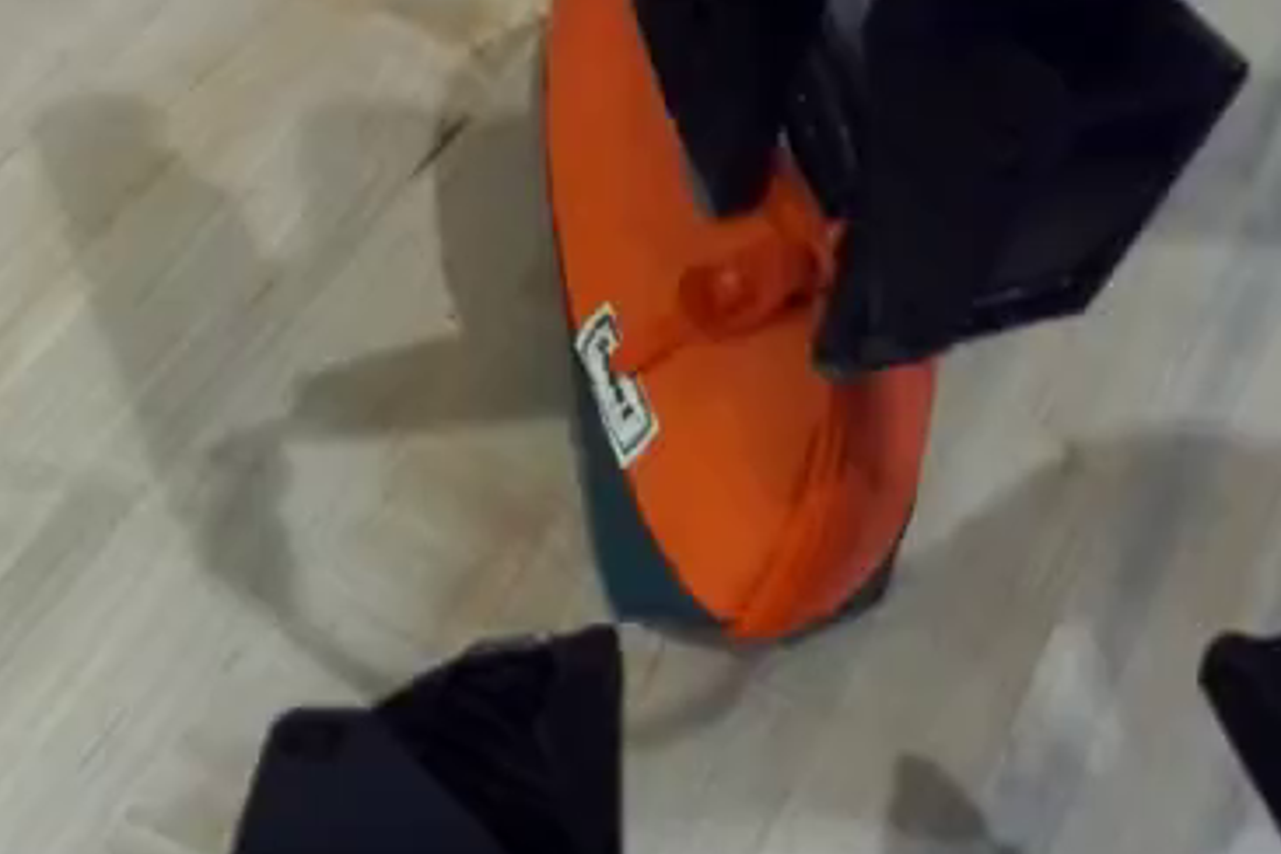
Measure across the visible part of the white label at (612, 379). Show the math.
Real size ≈ 3.7 cm
Edges: (588, 319), (641, 453)
Apparent size = sqrt((641 - 588)^2 + (453 - 319)^2) = 144 px
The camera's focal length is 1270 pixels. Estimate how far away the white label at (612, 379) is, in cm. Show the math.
Depth = focal length * real size / apparent size = 1270 * 3.7 / 144 = 32.6 cm
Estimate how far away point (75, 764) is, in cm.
30.3
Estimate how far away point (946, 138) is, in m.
0.191
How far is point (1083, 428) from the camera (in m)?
0.389
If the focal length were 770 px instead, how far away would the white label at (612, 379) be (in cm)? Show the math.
Depth = focal length * real size / apparent size = 770 * 3.7 / 144 = 19.8 cm
